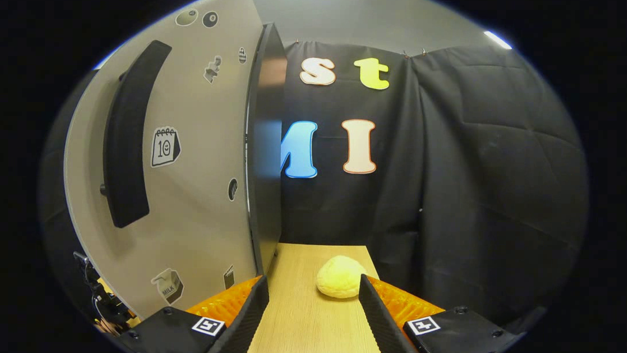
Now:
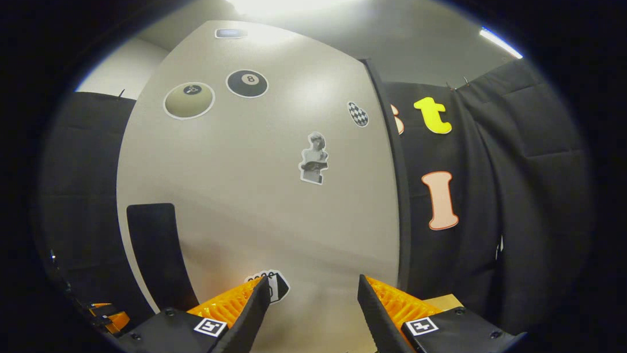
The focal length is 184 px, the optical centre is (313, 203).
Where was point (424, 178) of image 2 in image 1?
[344, 123]
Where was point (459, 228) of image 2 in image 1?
[378, 177]
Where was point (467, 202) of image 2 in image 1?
[391, 153]
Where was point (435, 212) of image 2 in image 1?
[351, 156]
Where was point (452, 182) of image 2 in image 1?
[374, 131]
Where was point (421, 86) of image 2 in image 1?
[373, 49]
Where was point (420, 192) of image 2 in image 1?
[338, 135]
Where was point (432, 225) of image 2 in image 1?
[346, 168]
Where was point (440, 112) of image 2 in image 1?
[381, 72]
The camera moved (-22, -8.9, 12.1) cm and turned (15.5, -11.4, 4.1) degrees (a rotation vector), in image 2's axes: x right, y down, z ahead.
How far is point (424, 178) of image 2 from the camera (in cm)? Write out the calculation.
Same point in image 1: (344, 123)
Lens distortion: too large to triangulate
Depth by eye ≈ 73.4 cm
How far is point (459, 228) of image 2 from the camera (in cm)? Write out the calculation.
Same point in image 1: (378, 177)
Lens distortion: too large to triangulate
Depth by eye ≈ 67.3 cm
